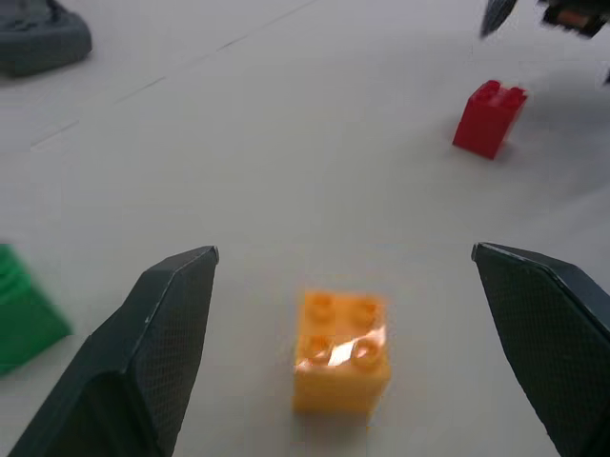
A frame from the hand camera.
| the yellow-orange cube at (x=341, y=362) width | 3.1 cm |
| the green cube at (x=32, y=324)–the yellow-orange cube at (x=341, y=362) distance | 12.1 cm |
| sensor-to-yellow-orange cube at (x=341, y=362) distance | 12.5 cm |
